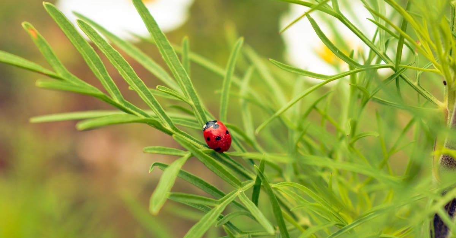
For this image, determine the depth of the ladybug shell near (217,136). Use millimeters.
108 mm

Estimate the distance between the camera and the narrow green leaf near (314,89). Use millimeters.
91 mm

